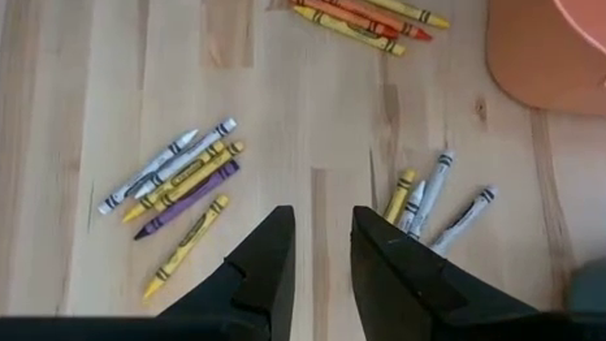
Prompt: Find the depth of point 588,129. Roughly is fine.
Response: Roughly 12 in.

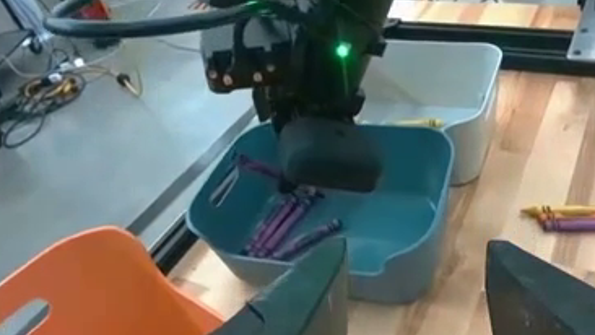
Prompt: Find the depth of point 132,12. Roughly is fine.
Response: Roughly 139 in.

